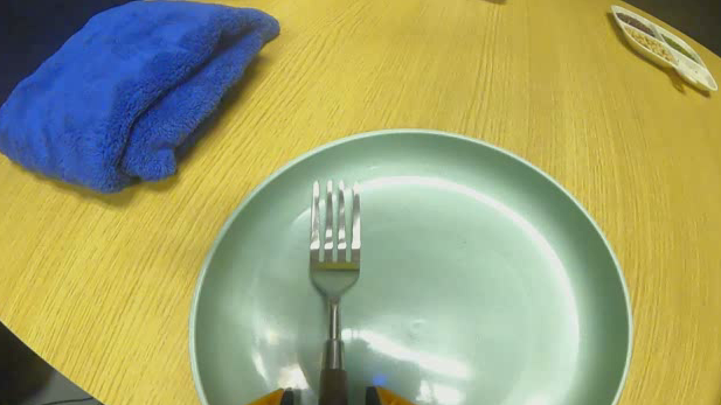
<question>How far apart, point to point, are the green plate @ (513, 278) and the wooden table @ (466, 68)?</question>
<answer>18.6 cm</answer>
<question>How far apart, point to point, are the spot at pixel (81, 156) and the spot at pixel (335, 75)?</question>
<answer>17.5 cm</answer>
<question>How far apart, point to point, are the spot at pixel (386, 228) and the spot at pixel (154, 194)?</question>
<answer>13.1 cm</answer>
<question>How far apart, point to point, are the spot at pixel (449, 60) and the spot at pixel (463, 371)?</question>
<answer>24.7 cm</answer>
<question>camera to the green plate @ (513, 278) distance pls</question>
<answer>17.1 cm</answer>
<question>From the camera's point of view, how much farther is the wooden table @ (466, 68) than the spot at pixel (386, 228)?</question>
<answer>8.4 cm</answer>
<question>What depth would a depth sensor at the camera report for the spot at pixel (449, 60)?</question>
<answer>26.9 cm</answer>
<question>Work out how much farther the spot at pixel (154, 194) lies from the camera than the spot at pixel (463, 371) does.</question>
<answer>4.4 cm</answer>
